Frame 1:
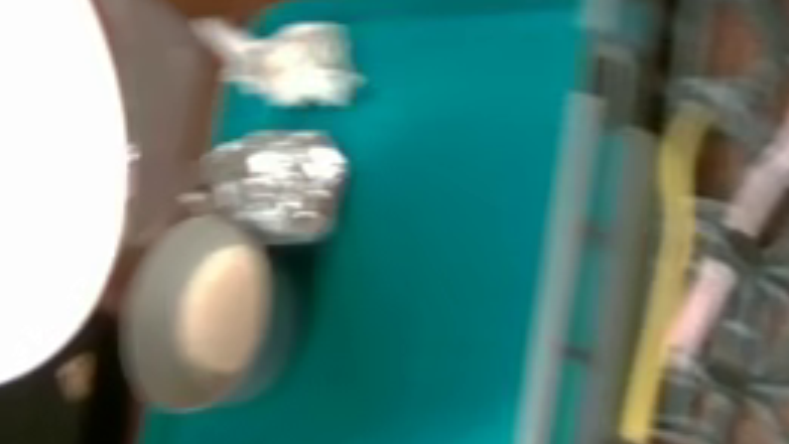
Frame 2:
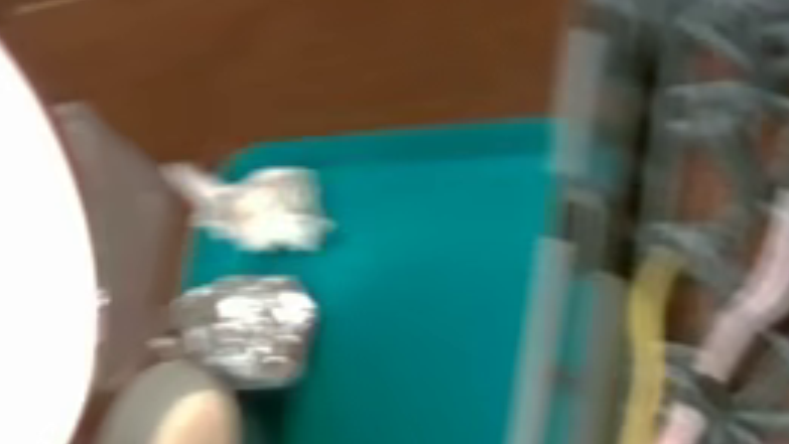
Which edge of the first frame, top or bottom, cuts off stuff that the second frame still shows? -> top
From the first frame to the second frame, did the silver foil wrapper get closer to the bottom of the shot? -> yes
